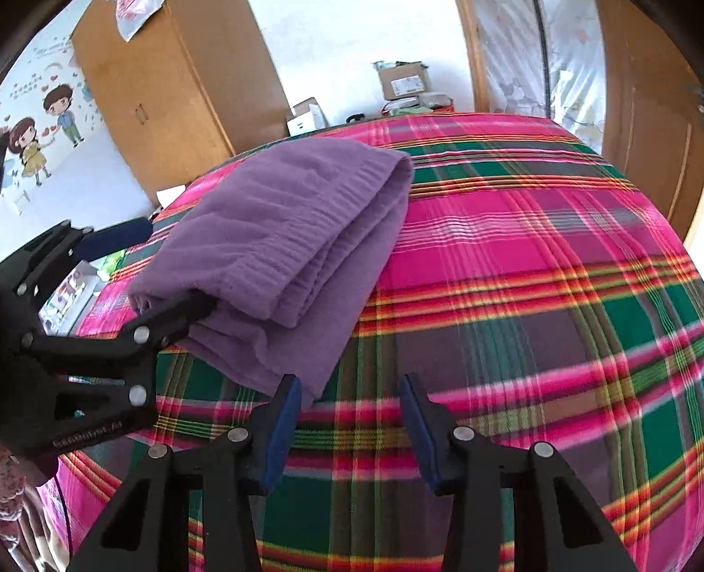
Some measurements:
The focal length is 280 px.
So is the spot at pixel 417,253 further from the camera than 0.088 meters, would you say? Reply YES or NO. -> YES
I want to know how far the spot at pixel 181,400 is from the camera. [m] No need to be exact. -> It's 0.15 meters away.
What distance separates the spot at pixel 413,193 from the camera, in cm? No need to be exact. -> Estimated at 24 centimeters.
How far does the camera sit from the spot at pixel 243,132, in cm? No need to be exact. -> Around 102 centimeters.
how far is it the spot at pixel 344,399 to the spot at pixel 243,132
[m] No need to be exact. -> The distance is about 1.24 meters.
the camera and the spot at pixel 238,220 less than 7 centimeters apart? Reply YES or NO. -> NO
